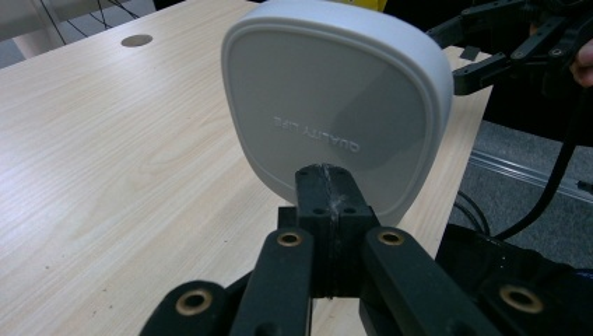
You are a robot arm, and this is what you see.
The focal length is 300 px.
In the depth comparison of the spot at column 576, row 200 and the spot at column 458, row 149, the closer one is the spot at column 458, row 149.
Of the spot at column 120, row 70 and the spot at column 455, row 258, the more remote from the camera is the spot at column 120, row 70.
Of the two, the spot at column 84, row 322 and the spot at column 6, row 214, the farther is the spot at column 6, row 214.
